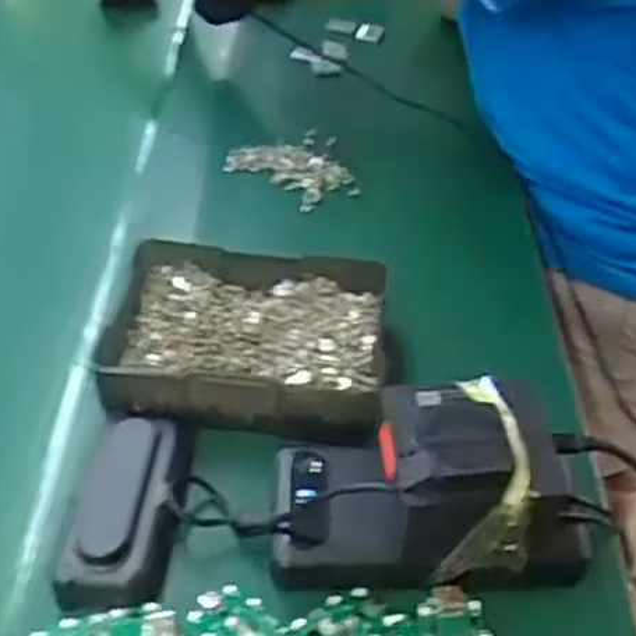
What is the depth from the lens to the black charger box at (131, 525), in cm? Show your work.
Edge pixels: (149, 418), (101, 610)
Physical size across the line of sight ≈ 10.0 cm
Apparent size = sqrt((149 - 101)^2 + (610 - 418)^2) = 198 px
Focal length ≈ 840 px
Distance from the camera = focal length * physical size / apparent size = 840 * 10.0 / 198 = 42.4 cm
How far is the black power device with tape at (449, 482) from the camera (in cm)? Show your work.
Edge pixels: (272, 536), (588, 534)
Physical size across the line of sight ≈ 15.2 cm
Apparent size = sqrt((588 - 272)^2 + (536 - 534)^2) = 316 px
Distance from the camera = focal length * physical size / apparent size = 840 * 15.2 / 316 = 40.4 cm
